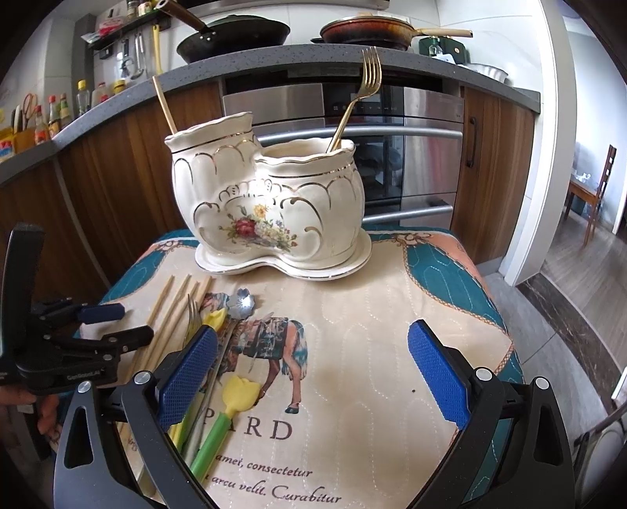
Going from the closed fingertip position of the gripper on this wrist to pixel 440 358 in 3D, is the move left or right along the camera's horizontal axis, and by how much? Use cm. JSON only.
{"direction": "right", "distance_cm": 4.9}

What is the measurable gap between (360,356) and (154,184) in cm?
52.1

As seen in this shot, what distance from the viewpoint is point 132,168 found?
39.0 centimetres

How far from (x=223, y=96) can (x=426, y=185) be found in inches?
20.91

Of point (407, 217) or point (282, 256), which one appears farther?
point (407, 217)

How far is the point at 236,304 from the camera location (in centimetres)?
20.5

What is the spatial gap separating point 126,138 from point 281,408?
0.56 meters

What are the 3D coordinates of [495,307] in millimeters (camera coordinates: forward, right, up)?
(170, 164, -44)

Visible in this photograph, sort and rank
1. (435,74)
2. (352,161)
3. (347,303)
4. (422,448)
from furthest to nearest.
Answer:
(435,74)
(347,303)
(352,161)
(422,448)

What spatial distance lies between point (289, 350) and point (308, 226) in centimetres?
9.1

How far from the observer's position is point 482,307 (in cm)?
16.9

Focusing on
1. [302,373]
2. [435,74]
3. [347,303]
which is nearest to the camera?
[302,373]

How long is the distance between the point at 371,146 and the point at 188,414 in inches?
21.87

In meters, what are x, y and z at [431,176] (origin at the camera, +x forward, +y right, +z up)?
(0.561, 0.312, 0.219)

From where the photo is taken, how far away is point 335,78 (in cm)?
47.8

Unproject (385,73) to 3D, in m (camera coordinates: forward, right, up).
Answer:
(0.430, 0.170, 0.440)

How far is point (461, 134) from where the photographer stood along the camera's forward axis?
45.6 centimetres

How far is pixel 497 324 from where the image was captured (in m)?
0.15

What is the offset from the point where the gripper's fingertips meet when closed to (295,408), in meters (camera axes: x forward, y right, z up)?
(0.000, -0.013, -0.056)

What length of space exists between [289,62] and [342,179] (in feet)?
1.16

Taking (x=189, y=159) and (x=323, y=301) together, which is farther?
(x=323, y=301)

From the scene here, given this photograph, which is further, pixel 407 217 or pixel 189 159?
pixel 407 217

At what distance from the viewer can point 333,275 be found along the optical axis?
0.651 ft

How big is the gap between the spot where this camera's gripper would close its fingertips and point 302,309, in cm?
6.8

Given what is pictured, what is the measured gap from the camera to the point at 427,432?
102 mm

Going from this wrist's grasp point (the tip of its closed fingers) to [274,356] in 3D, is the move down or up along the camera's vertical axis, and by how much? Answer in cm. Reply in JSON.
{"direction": "down", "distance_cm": 3.4}

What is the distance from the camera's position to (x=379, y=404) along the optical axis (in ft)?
0.41
